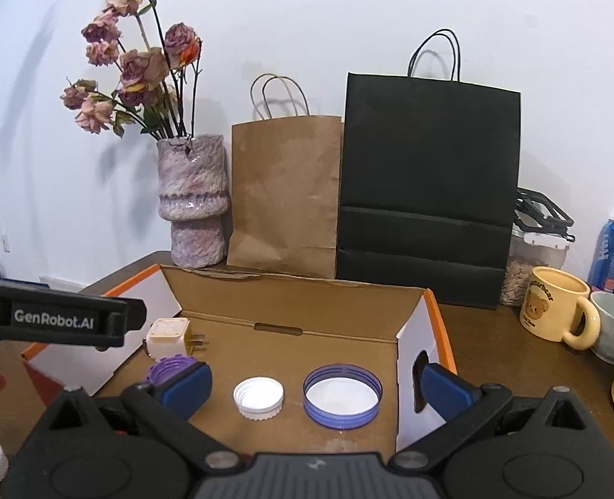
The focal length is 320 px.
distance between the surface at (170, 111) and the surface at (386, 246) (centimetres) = 44
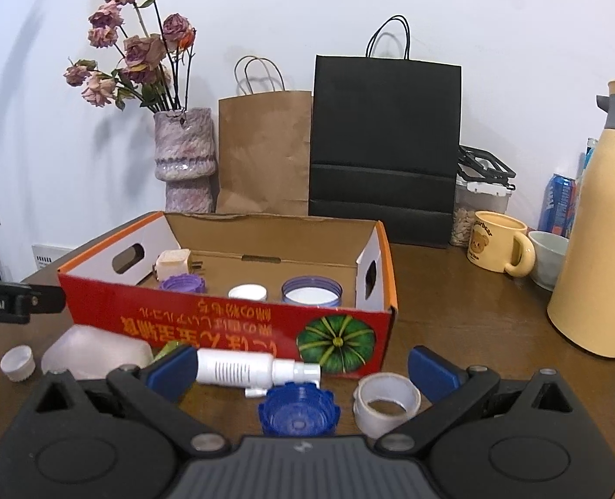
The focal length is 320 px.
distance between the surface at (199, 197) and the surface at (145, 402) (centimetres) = 64
